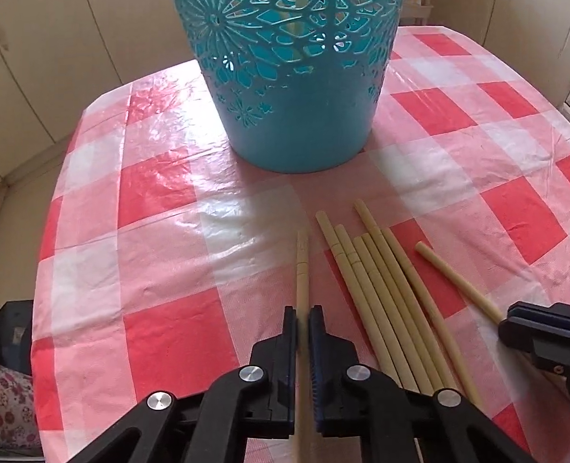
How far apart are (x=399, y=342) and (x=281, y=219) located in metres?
0.09

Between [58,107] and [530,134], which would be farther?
[58,107]

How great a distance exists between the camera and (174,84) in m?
0.25

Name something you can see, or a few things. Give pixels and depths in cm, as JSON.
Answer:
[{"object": "red-and-white checked plastic tablecloth", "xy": [165, 346], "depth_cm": 12.5}]

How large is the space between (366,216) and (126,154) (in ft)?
0.59

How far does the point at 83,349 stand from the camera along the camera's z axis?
0.406 feet

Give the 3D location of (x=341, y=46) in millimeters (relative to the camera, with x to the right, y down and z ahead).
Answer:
(22, -77, 103)

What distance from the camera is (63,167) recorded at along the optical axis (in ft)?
0.67

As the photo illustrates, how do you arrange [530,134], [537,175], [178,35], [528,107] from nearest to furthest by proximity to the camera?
[537,175], [530,134], [528,107], [178,35]

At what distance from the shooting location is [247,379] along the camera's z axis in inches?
2.99

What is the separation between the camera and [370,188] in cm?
16.7

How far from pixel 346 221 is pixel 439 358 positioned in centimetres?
8.5

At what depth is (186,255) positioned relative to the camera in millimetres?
151

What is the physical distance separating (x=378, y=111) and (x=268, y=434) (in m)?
0.22

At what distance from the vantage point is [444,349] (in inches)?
4.52

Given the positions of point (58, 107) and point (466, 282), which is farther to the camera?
point (58, 107)

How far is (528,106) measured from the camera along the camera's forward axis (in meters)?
0.21

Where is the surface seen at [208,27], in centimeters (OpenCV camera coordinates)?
(-3.3, -8.5, 9.9)
